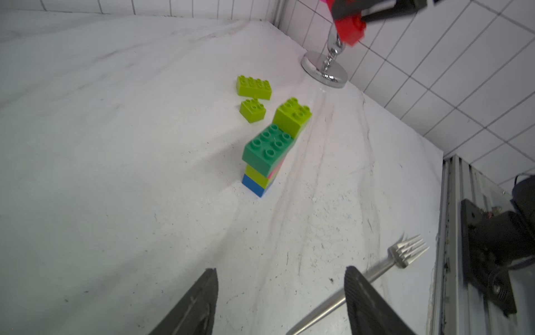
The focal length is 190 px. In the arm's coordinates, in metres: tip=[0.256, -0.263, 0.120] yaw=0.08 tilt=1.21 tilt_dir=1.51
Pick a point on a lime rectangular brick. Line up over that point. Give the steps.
Lime rectangular brick: at (292, 114)
Where the gripper would land: (237, 304)
Gap right in the picture ~ 0.019 m
Gap up in the picture ~ 0.145 m
Picture right, in the arm's axes = (cos(yaw), sin(yaw)) = (cos(0.08), sin(0.08)) = (0.997, 0.080)
Picture up, in the arm's axes = (-sin(yaw), cos(yaw)) = (-0.080, 0.997)
Move = gap right * picture right + gap up * picture up = 0.019 * (0.997, 0.080) + 0.145 * (-0.080, 0.997) = (0.007, 0.146) m
Goal = tip + move = (0.256, -0.263) + (0.007, 0.146) = (0.263, -0.117) m
Length of the move = sqrt(0.007**2 + 0.146**2) = 0.146 m
Lined up to begin with (within 0.02 m)? 0.146 >= 0.02, so no
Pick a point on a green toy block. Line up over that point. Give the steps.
Green toy block: at (251, 87)
Where the gripper would land: (237, 304)
Gap right in the picture ~ -0.022 m (measured parallel to the ground, though from here the point appears right of the landing spot)
Gap up in the picture ~ 0.310 m
Picture right, in the arm's axes = (cos(yaw), sin(yaw)) = (cos(0.08), sin(0.08)) = (0.997, 0.080)
Picture up, in the arm's axes = (-sin(yaw), cos(yaw)) = (-0.080, 0.997)
Move = gap right * picture right + gap up * picture up = -0.022 * (0.997, 0.080) + 0.310 * (-0.080, 0.997) = (-0.047, 0.307) m
Goal = tip + move = (0.256, -0.263) + (-0.047, 0.307) = (0.209, 0.044) m
Length of the move = sqrt((-0.047)**2 + 0.307**2) = 0.311 m
Lined up to begin with (within 0.02 m)? 0.311 >= 0.02, so no
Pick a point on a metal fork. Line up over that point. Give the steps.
Metal fork: at (409, 249)
Where the gripper would land: (237, 304)
Gap right in the picture ~ 0.243 m
Gap up in the picture ~ 0.074 m
Picture right, in the arm's axes = (cos(yaw), sin(yaw)) = (cos(0.08), sin(0.08)) = (0.997, 0.080)
Picture up, in the arm's axes = (-sin(yaw), cos(yaw)) = (-0.080, 0.997)
Move = gap right * picture right + gap up * picture up = 0.243 * (0.997, 0.080) + 0.074 * (-0.080, 0.997) = (0.236, 0.093) m
Goal = tip + move = (0.256, -0.263) + (0.236, 0.093) = (0.492, -0.170) m
Length of the move = sqrt(0.236**2 + 0.093**2) = 0.254 m
Lined up to begin with (within 0.02 m)? 0.254 >= 0.02, so no
